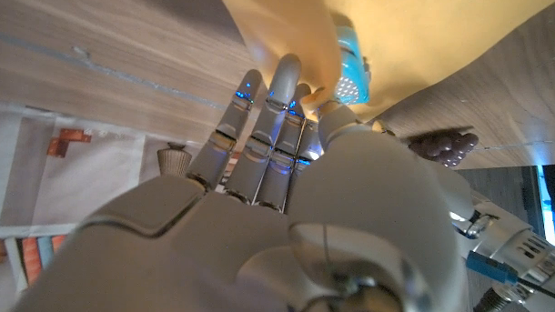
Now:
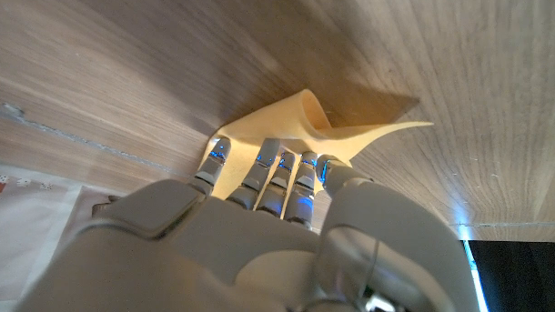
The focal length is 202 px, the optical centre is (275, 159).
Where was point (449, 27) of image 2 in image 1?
out of view
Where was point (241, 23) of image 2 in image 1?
out of view
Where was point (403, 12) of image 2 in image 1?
out of view
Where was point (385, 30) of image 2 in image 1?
out of view
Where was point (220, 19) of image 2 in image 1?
out of view
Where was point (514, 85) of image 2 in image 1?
out of view
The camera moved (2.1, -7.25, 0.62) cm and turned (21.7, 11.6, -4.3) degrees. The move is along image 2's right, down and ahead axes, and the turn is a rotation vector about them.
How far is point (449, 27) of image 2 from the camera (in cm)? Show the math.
In image 1: out of view, so can't triangulate
Depth by eye ≈ 8.2 cm
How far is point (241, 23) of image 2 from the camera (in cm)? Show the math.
In image 1: out of view, so can't triangulate
Depth by eye ≈ 8.3 cm
